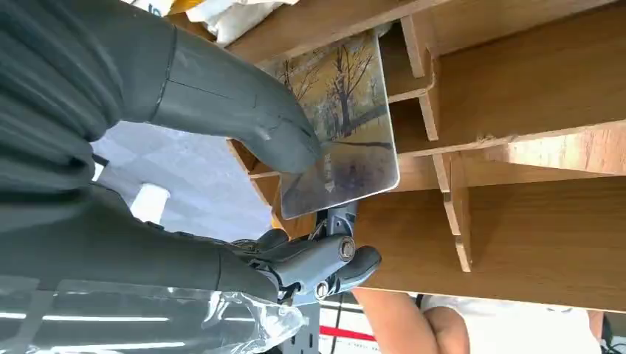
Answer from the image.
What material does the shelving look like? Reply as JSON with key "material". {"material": "wood"}
What distance is there between point (485, 226) and the divider near (430, 114) in centimetres? Format: JSON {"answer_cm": 11.0}
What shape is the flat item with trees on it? It is rectangular with rounded corners.
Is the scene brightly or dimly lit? The scene is brightly lit.
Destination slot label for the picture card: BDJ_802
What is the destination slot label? The destination slot label is BDJ_802.
